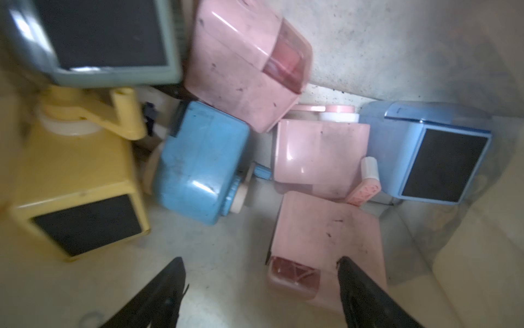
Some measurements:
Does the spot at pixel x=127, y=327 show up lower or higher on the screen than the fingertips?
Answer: lower
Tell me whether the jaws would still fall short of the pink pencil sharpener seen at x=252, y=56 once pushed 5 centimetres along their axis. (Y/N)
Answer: Y
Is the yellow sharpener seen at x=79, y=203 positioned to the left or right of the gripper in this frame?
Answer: left
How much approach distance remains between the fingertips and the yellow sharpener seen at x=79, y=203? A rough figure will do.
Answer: around 0.01 metres
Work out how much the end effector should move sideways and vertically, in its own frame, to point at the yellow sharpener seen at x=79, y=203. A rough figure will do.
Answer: 0.09 metres to the left, 0.03 metres up
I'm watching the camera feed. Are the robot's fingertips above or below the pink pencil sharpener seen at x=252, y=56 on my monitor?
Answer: below
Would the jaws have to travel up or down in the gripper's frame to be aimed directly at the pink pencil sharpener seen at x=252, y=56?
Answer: up
